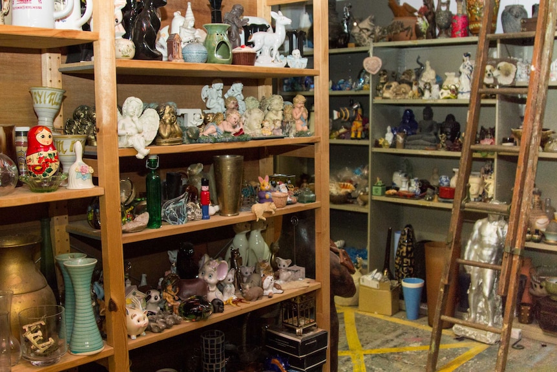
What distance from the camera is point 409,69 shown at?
16.2 feet

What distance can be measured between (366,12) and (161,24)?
3.22 metres

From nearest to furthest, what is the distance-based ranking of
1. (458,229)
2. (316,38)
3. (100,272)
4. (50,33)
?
1. (50,33)
2. (100,272)
3. (316,38)
4. (458,229)

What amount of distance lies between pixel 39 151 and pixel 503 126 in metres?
3.36

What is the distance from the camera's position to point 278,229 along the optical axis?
3.19m

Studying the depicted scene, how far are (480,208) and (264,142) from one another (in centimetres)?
149

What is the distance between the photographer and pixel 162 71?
246 centimetres

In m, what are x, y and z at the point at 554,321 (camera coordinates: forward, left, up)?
(4.12, -1.89, -0.93)

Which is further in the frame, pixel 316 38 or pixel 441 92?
pixel 441 92

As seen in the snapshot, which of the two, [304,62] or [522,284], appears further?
[522,284]

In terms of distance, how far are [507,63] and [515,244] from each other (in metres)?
1.52

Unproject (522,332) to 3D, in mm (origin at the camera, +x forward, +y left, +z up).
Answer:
(4309, -1752, -1049)

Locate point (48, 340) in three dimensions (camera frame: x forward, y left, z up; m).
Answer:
(2.00, 0.76, -0.51)

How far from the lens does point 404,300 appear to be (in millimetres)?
4719

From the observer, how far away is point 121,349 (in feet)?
7.11

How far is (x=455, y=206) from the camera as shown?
11.7 feet

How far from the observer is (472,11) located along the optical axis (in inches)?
176

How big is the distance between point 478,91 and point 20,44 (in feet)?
8.42

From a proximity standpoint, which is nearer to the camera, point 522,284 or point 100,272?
point 100,272

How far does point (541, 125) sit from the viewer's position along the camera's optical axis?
3.36 metres

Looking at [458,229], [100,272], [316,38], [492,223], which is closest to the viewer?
[100,272]

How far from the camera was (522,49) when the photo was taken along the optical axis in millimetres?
4520

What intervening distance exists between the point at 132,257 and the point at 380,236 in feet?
9.43
